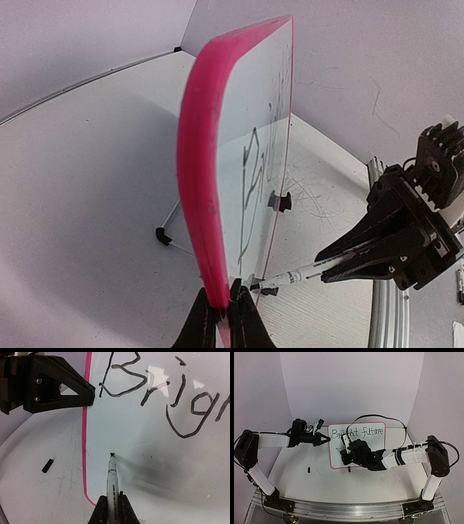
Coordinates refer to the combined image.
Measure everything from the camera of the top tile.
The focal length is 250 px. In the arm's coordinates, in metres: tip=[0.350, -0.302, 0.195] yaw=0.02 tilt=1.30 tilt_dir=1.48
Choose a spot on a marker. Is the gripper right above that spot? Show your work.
Marker: at (297, 276)
Going straight down, the gripper lands at: (163, 341)
Gap right in the image: about 0.064 m
Gap up in the image: about 0.029 m
Image right, in the arm's axes = (cos(yaw), sin(yaw)) = (cos(0.02), sin(0.02)) = (1.000, 0.020)
Image up, in the arm's axes = (-sin(yaw), cos(yaw)) = (-0.020, 1.000)
Move = gap right * image right + gap up * image up = 0.064 * (1.000, 0.020) + 0.029 * (-0.020, 1.000) = (0.063, 0.030) m
Goal = tip + move = (0.350, -0.302) + (0.063, 0.030) = (0.413, -0.272) m
Distance to move = sqrt(0.063^2 + 0.030^2) = 0.070 m
Lined up (within 0.02 m)? 0.070 >= 0.02, so no
